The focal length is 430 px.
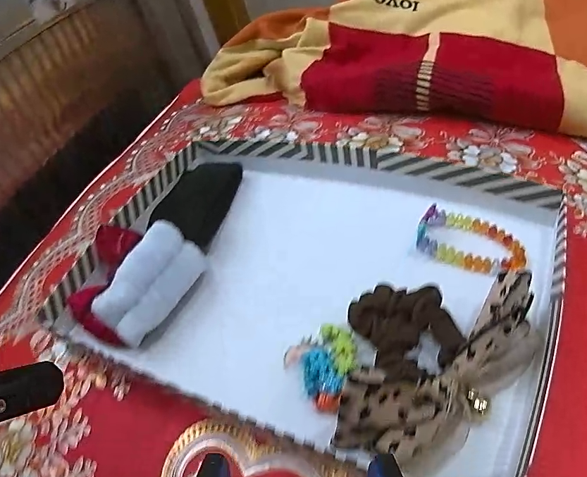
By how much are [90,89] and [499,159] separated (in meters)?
0.57

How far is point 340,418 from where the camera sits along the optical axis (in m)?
0.17

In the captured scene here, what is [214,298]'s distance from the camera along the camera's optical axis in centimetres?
30.0

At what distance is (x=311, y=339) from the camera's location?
0.25m

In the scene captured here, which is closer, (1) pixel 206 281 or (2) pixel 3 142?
(1) pixel 206 281

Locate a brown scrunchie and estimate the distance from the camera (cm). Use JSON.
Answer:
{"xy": [392, 313], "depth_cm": 24.0}

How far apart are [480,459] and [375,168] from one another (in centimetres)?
23.0

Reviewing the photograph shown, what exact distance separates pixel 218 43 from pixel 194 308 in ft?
2.27

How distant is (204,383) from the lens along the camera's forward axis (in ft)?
0.82

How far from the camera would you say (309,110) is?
1.600 feet

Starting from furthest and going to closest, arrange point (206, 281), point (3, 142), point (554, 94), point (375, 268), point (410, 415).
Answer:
point (3, 142)
point (554, 94)
point (206, 281)
point (375, 268)
point (410, 415)

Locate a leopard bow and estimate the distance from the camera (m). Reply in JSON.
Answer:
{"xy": [421, 399], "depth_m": 0.185}

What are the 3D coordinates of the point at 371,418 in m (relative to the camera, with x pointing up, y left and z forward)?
(-0.074, -0.033, 0.168)

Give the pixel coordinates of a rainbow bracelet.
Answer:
[473,243]

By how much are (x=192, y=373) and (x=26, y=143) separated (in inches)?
18.07

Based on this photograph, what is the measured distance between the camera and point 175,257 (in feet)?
0.95

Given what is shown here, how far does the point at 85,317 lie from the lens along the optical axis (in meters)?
0.29

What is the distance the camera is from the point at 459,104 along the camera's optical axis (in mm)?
401

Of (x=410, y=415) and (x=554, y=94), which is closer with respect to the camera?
(x=410, y=415)

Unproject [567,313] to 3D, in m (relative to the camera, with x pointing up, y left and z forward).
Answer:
(-0.037, -0.174, 0.235)
